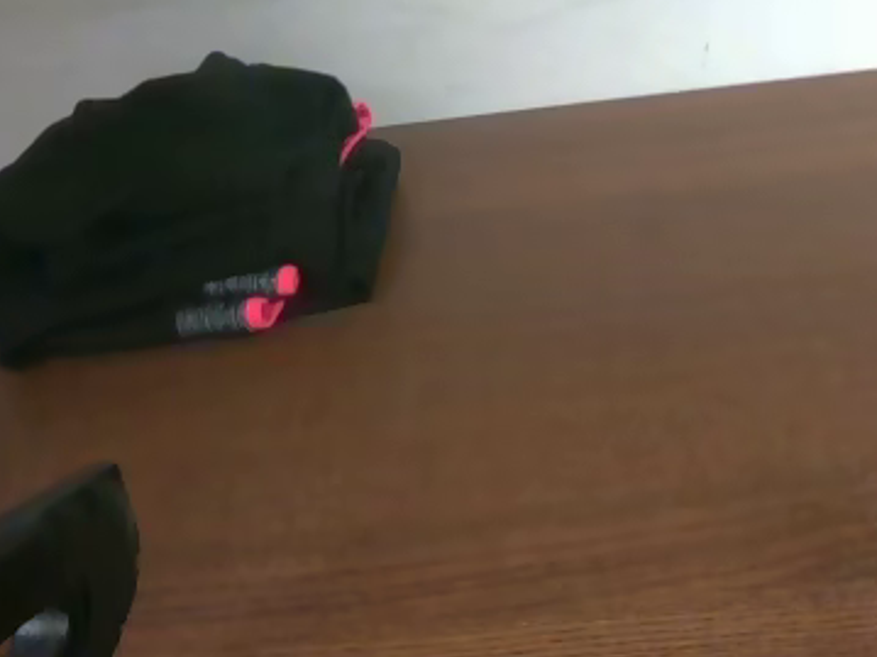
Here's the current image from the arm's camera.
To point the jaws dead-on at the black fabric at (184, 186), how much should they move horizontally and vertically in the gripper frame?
left 17.8 centimetres, then down 9.4 centimetres
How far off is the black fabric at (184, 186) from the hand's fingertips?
36.9 centimetres
